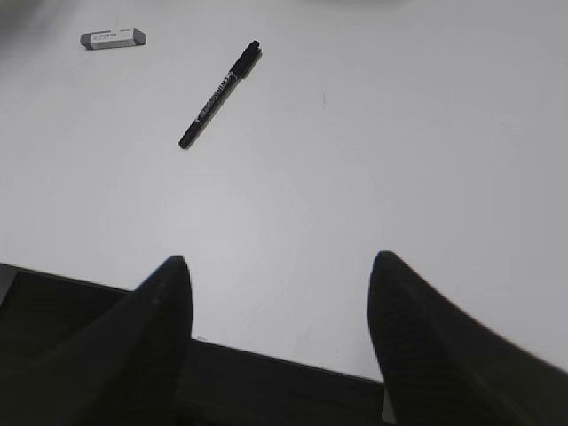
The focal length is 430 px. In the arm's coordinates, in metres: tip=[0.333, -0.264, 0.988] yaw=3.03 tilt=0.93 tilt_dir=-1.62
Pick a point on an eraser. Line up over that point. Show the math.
Eraser: pixel (109, 39)
Where the gripper would land: (311, 415)
Offset right in the picture ≈ -0.184 m
Offset up in the picture ≈ 0.320 m
Picture right, in the arm's axes = (cos(yaw), sin(yaw)) = (cos(3.03), sin(3.03)) = (-0.994, 0.111)
Picture up, in the arm's axes = (-sin(yaw), cos(yaw)) = (-0.111, -0.994)
Move = offset right × picture right + offset up × picture up = -0.184 × (-0.994, 0.111) + 0.320 × (-0.111, -0.994) = (0.147, -0.339) m
Target = tip + move = (0.333, -0.264) + (0.147, -0.339) = (0.480, -0.603) m
Length of the move = √(0.147² + (-0.339)²) = 0.369 m
Lined up to begin with (within 0.02 m)? 0.369 ≥ 0.02, so no
